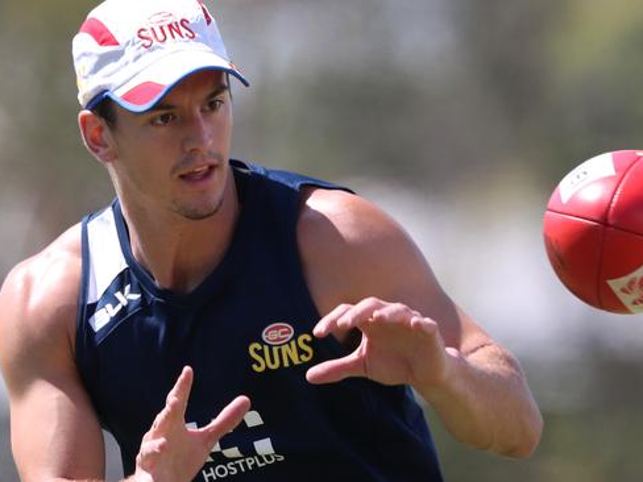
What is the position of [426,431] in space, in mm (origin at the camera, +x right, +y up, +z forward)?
(381, -693, 12301)

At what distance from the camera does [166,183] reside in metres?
11.7

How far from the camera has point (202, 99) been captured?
11.6 meters

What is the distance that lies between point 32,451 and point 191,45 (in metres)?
1.52

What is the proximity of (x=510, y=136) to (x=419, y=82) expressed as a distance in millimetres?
1564

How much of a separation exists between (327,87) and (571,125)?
4933mm

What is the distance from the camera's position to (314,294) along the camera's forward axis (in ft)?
37.7

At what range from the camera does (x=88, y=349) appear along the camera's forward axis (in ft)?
39.0

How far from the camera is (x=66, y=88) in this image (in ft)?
95.5

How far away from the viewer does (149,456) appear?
10514 mm

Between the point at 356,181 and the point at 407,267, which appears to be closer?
the point at 407,267

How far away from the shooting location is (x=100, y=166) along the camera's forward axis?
2979cm

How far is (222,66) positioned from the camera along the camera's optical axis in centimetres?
1149

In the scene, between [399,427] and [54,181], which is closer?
[399,427]

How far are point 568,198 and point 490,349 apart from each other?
1.30 meters

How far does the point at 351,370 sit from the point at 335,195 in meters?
1.75

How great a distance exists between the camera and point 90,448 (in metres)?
11.8

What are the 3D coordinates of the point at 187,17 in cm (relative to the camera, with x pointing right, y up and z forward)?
(-48, 80, 1208)

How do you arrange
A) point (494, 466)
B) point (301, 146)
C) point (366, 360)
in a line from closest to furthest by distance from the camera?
point (366, 360) → point (494, 466) → point (301, 146)

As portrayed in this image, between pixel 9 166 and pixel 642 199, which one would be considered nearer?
pixel 642 199

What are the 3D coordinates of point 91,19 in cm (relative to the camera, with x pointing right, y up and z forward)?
(-84, 81, 1230)

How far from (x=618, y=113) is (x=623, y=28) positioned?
238 centimetres

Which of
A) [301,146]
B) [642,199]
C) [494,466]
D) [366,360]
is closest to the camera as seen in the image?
[366,360]
